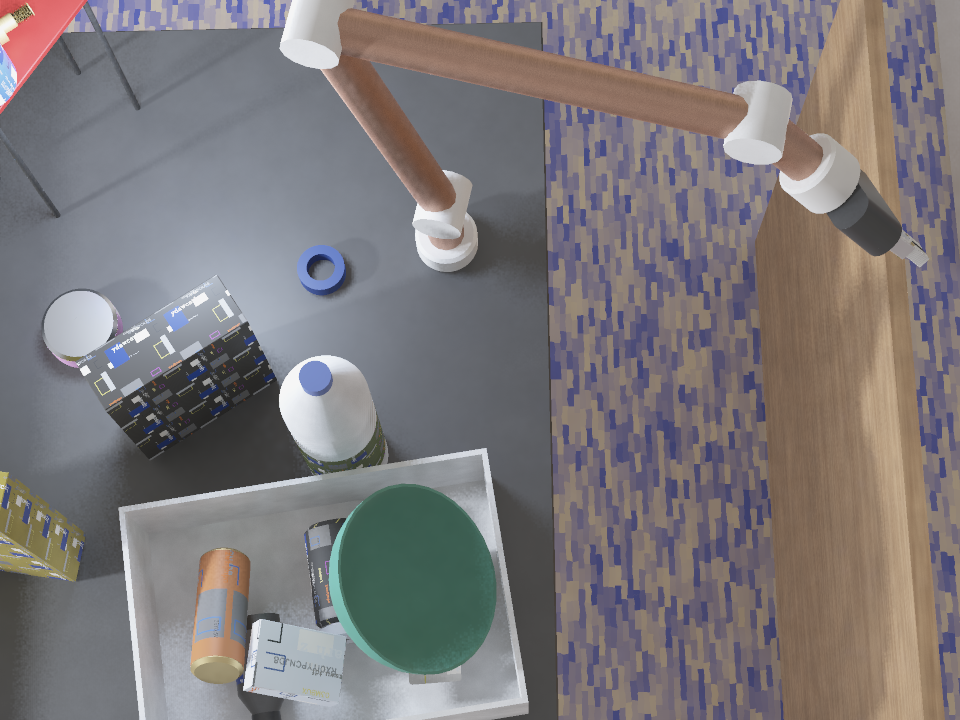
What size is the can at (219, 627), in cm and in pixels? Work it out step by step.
Real size ≈ 14.0 cm
Opposite edges: (215, 683), (227, 548)
Size in pixels = √((227 − 215)² + (683 − 548)²) = 136 px
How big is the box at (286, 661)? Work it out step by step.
Real size ≈ 9.8 cm
Opposite edges: (248, 654), (342, 671)
Size in pixels = √((342 − 248)² + (671 − 654)²) = 96 px
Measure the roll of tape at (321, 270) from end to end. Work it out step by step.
Real size ≈ 5.7 cm
Opposite edges: (321, 245), (321, 294)
Size in pixels = 294 − 245 = 49 px
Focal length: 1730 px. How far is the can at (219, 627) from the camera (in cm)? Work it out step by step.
Distance = focal length × real size / size in pixels = 1730 × 14.0 / 136 = 178.1 cm
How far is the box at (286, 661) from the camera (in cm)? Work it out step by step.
Distance = focal length × real size / size in pixels = 1730 × 9.8 / 96 = 176.6 cm
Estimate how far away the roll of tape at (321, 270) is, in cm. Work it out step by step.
Distance = focal length × real size / size in pixels = 1730 × 5.7 / 49 = 201.2 cm
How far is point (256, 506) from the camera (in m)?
1.83
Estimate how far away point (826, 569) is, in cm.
218.0
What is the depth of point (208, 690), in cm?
182.0
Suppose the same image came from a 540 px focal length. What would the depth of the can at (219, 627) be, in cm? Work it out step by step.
Distance = focal length × real size / size in pixels = 540 × 14.0 / 136 = 55.6 cm
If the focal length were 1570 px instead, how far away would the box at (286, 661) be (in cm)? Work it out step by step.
Distance = focal length × real size / size in pixels = 1570 × 9.8 / 96 = 160.3 cm
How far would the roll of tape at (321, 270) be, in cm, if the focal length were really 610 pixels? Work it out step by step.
Distance = focal length × real size / size in pixels = 610 × 5.7 / 49 = 71.0 cm
